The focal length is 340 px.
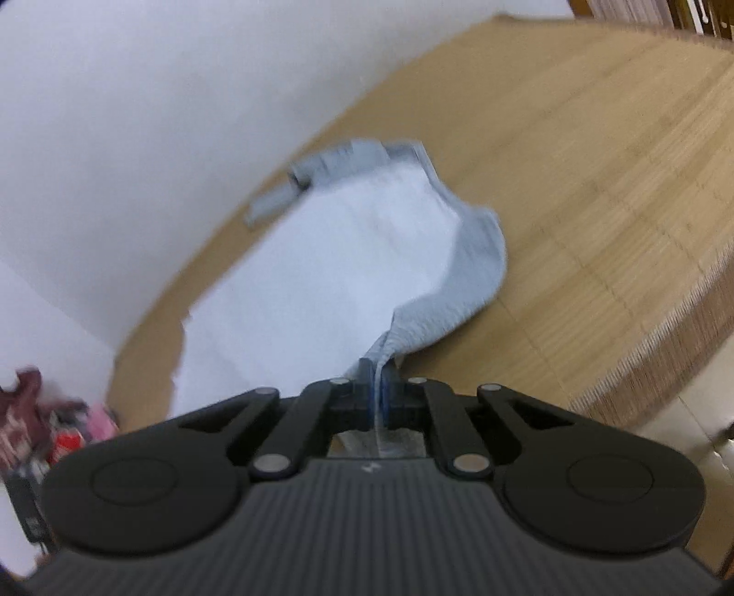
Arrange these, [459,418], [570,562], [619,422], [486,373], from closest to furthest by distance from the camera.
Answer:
1. [570,562]
2. [459,418]
3. [619,422]
4. [486,373]

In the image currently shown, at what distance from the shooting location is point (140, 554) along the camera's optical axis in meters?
0.032

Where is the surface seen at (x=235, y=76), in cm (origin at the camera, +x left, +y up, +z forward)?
(27.3, 45.2, 52.0)

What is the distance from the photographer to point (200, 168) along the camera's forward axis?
1.909 feet

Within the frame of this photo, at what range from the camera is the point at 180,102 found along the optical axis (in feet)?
1.647

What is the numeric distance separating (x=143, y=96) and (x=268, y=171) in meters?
0.327

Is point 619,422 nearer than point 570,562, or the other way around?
point 570,562

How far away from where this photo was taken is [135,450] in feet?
0.179

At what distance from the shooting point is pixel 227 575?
1.28 inches

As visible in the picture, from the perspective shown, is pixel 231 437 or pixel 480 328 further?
pixel 480 328

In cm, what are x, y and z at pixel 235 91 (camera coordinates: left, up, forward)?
(27.3, 42.3, 53.6)

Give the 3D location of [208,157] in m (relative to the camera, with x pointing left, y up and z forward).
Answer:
(0.330, 0.298, 0.579)

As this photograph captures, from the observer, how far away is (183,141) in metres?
0.543

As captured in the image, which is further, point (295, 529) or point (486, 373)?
point (486, 373)

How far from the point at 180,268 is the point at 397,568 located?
0.769 m

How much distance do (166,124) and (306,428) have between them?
70.6 cm

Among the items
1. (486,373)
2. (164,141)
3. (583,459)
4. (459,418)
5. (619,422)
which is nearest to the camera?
(583,459)

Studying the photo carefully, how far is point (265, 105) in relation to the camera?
57.1 cm

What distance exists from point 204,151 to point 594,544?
2.419 feet

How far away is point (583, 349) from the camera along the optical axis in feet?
0.634

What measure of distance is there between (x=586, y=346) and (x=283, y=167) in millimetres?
636

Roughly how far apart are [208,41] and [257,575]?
2.531ft

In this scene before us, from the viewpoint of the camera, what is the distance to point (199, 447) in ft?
0.199
